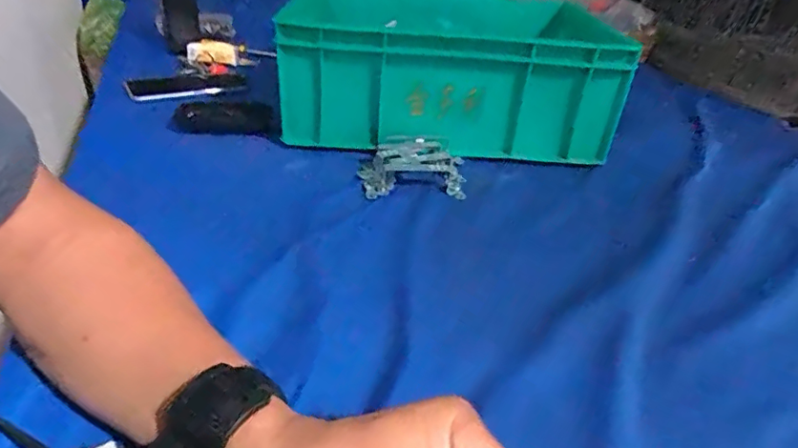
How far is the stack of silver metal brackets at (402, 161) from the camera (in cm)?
59.3
